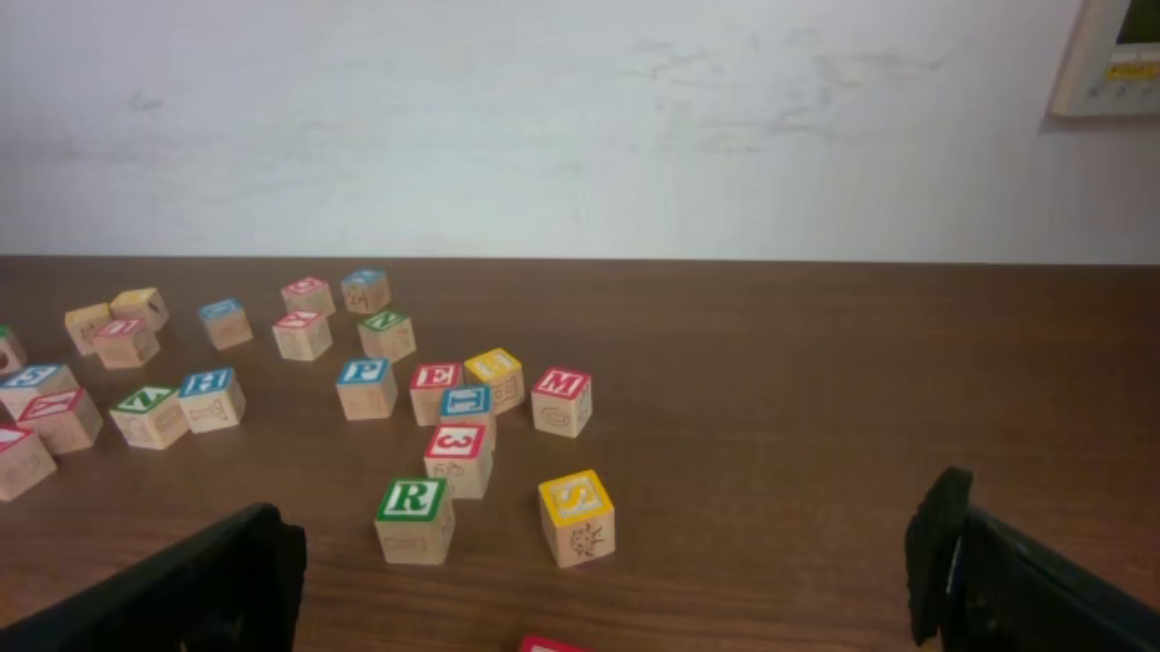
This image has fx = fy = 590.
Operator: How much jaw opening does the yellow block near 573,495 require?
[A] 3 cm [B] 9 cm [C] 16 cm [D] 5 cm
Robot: [A] 3 cm
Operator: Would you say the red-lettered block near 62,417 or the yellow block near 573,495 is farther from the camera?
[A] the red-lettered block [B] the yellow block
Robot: [A] the red-lettered block
